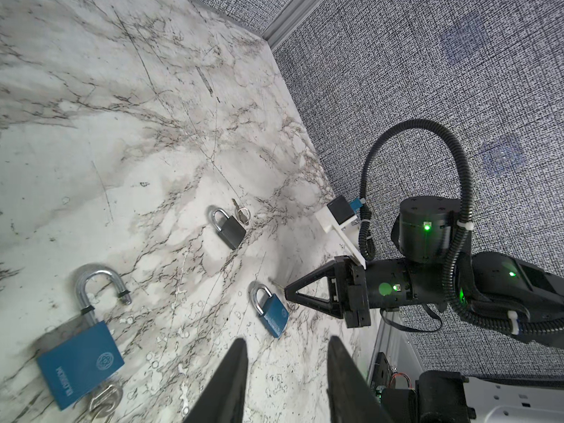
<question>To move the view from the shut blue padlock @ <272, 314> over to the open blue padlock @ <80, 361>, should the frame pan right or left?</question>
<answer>Left.</answer>
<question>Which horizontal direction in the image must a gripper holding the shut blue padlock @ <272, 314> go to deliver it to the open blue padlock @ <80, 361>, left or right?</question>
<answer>Left.</answer>
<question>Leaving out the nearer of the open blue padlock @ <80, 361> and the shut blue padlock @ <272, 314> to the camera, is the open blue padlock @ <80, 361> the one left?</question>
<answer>No.</answer>
